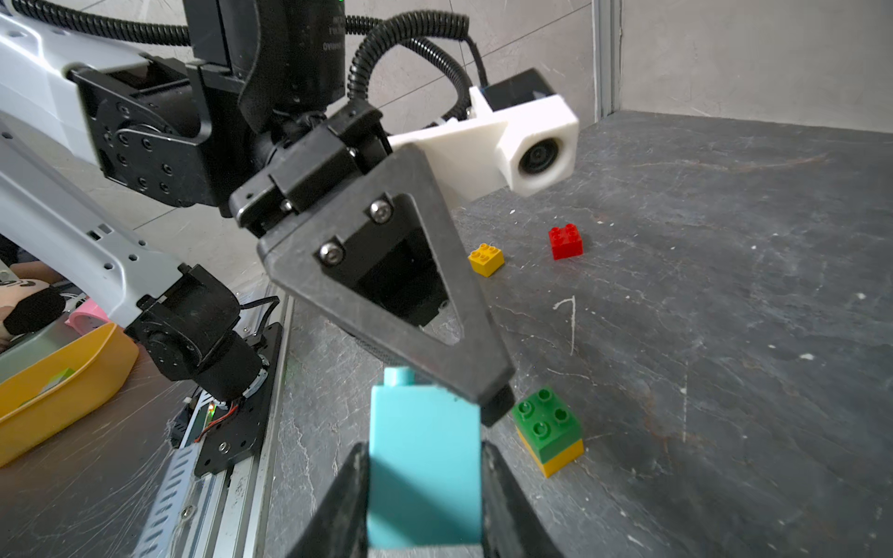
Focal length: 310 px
1. How wide must the gripper open to fit around the green brick @ (547, 423)? Roughly is fine.
approximately 3 cm
2. depth from camera for the yellow brick @ (485, 258)
Roughly is fine.
approximately 38 cm
3. Looking at this photo, is the green brick @ (547, 423) or the light blue lego brick @ (426, 423) farther from where the picture was taken?
the green brick
